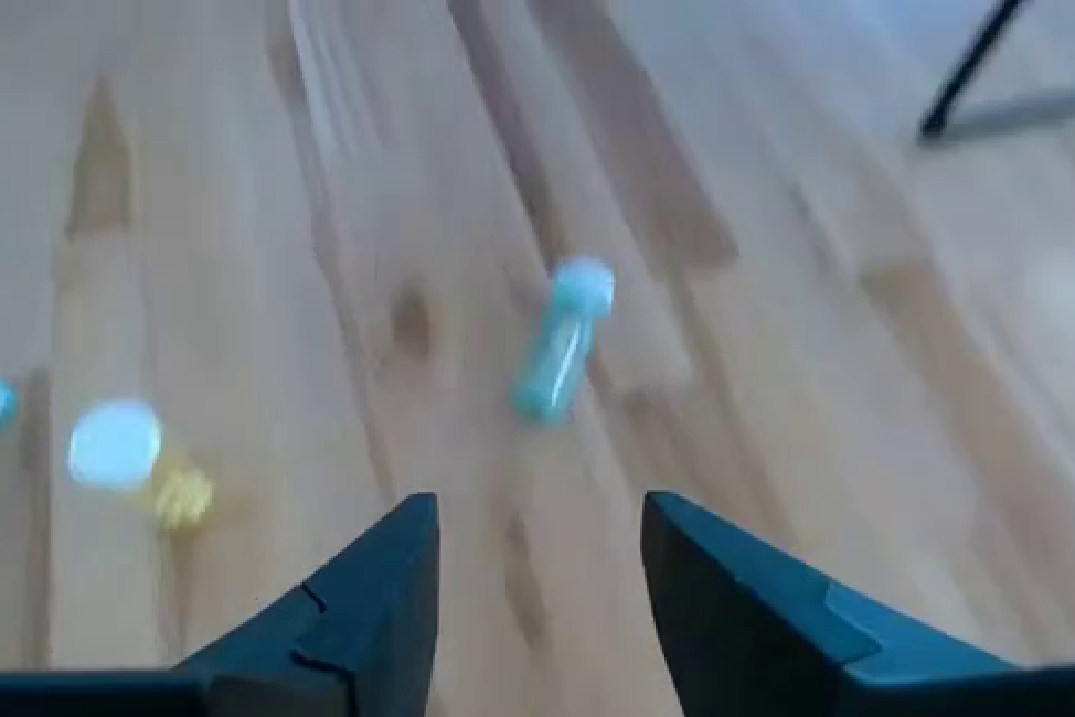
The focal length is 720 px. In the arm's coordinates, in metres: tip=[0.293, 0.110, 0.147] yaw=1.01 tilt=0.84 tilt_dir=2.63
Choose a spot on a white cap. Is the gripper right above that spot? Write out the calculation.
White cap: pixel (113, 442)
Spot straight below the gripper: (541, 657)
Offset right in the image ≈ -0.133 m
Offset up in the image ≈ 0.055 m
Image right, in the arm's axes = (cos(yaw), sin(yaw)) = (cos(1.01), sin(1.01)) = (0.532, 0.847)
Image up, in the arm's axes = (-sin(yaw), cos(yaw)) = (-0.847, 0.532)
Move = offset right * image right + offset up * image up = -0.133 * (0.532, 0.847) + 0.055 * (-0.847, 0.532) = (-0.117, -0.083) m
New position = tip + move = (0.293, 0.110) + (-0.117, -0.083) = (0.176, 0.027) m
Length of the move = sqrt((-0.117)^2 + (-0.083)^2) = 0.143 m
Lined up (within 0.02 m)? 0.143 >= 0.02, so no
